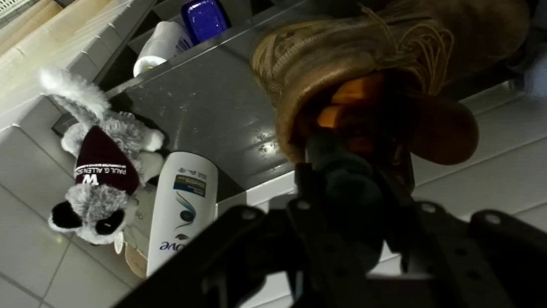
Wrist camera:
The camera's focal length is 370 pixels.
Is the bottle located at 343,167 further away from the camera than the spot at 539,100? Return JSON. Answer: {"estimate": false}
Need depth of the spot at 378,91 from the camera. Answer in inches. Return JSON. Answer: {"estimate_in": 10.6}
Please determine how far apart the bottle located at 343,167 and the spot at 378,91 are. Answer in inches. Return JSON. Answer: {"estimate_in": 5.4}
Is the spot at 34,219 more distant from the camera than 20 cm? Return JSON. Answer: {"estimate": true}
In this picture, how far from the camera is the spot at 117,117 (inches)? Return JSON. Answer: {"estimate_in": 16.3}
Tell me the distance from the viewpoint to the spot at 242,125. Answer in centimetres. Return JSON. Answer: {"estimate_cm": 46.5}
